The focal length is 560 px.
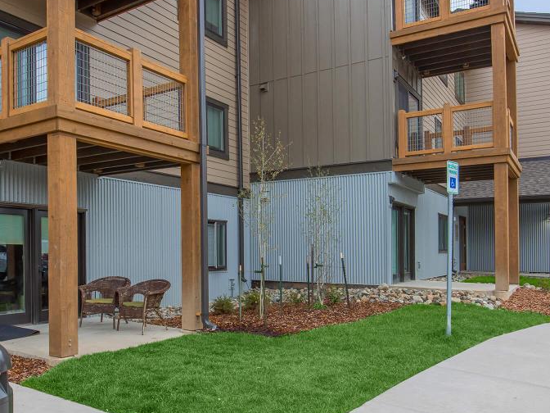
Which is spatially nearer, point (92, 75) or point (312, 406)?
point (312, 406)

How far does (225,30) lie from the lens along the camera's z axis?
1500cm

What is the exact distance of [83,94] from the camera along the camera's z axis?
30.6 ft

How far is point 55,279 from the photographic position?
7.00m

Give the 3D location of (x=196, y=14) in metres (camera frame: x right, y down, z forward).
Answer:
(-1.32, -3.25, 9.40)

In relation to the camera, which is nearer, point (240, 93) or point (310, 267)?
point (310, 267)

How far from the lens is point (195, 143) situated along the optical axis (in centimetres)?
922

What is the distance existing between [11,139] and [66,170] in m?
1.25

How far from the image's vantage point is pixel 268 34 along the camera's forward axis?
15732 millimetres

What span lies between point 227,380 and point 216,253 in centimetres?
828

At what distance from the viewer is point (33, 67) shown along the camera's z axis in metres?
7.59

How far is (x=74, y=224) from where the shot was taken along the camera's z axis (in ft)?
23.5

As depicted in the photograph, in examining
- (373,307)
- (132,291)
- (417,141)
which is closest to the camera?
(132,291)

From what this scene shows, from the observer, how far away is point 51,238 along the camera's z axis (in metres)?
7.02

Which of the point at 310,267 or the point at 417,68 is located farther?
the point at 417,68

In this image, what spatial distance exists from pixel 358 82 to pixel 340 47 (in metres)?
1.12

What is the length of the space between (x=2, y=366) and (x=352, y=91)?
1283 cm

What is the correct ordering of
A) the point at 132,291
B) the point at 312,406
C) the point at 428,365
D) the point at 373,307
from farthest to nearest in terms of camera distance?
the point at 373,307 → the point at 132,291 → the point at 428,365 → the point at 312,406

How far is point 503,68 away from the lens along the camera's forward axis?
12.6 metres

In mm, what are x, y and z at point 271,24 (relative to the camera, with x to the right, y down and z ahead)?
(-107, -5128, 15692)

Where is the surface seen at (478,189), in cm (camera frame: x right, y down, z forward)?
(800, -67, 2232)

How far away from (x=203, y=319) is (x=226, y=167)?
6101 mm

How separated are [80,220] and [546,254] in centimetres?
1877
